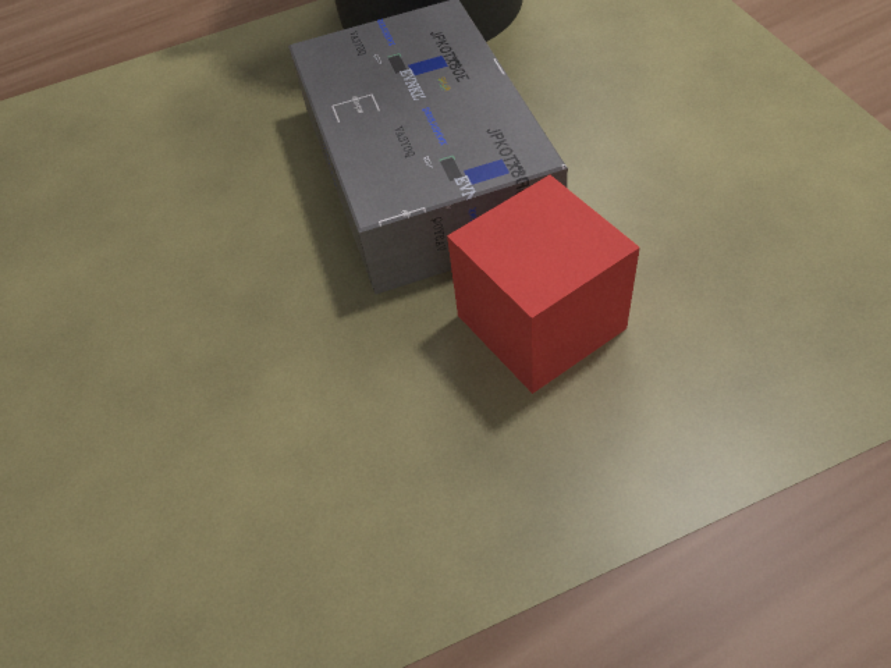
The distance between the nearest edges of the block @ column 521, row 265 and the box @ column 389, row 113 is 0.3 inches.
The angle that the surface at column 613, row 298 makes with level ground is 90 deg.
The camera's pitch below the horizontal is 54 deg.
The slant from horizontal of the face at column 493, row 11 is 87 deg.
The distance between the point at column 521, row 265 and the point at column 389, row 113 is 3.3 inches.
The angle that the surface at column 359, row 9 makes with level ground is 87 deg.
